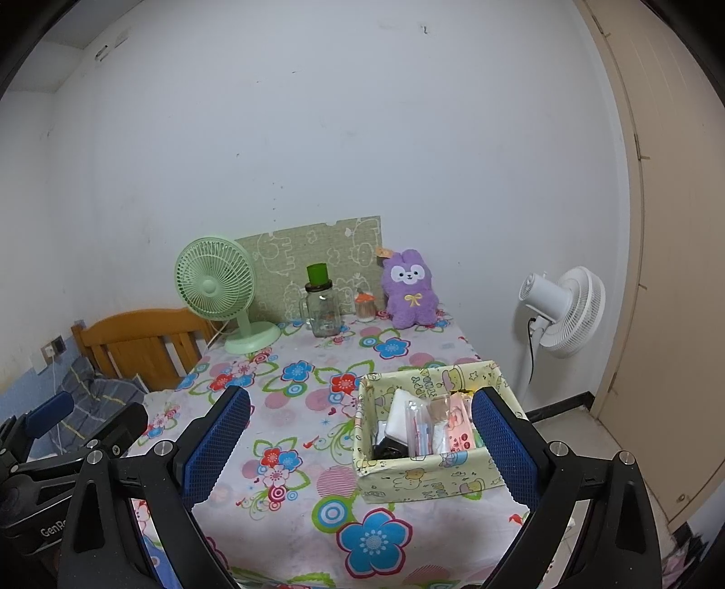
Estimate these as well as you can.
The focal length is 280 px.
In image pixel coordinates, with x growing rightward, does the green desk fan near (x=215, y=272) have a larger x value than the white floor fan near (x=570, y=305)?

no

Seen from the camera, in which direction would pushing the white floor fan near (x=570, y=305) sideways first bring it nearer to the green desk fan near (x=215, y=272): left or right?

left

